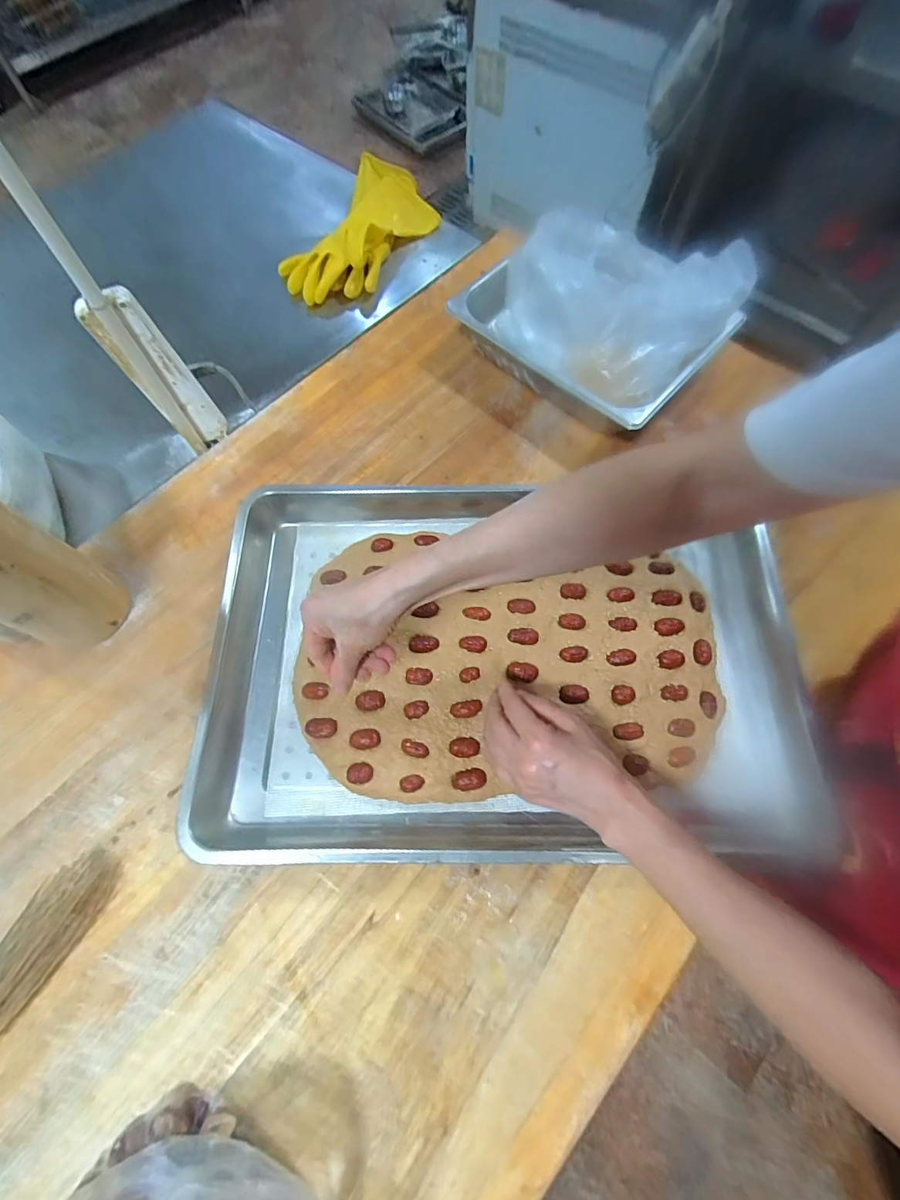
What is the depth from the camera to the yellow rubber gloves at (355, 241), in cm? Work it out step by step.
Edges: (410, 173), (308, 307)
Physical span across the line of sight: about 28.9 cm
Apparent span = sqrt((410 - 308)^2 + (307 - 173)^2) = 168 px
Focal length: about 460 px
Depth = focal length * physical span / apparent span = 460 * 28.9 / 168 = 79.1 cm
